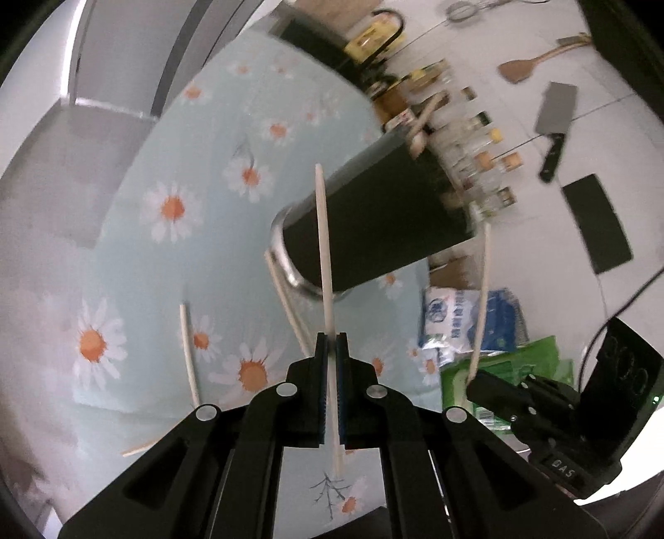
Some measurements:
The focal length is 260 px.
Which object lies further away from the lens, the point at (272, 269) or the point at (152, 311)? The point at (272, 269) is deeper.
How far off is the point at (268, 326) from the point at (152, 311)? Looks like 4.1 inches.
How long would a straight line from the point at (182, 316) to the point at (169, 279) be? Around 1.3 inches.
How far back from the lens is the point at (354, 195)? Around 7.0 inches.
How far back from the lens is the point at (268, 326)? Somewhere near 8.7 inches.
